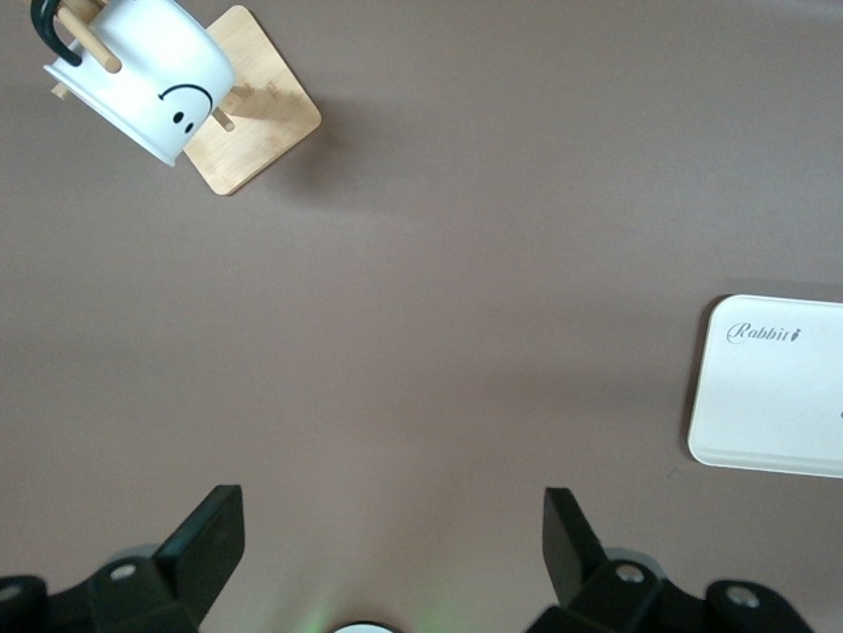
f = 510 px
Relative to my fingers, the white cup at [174, 78] is on my left.
For the fingers to point right at the white cup at [174, 78], the wrist-cam view says move up.
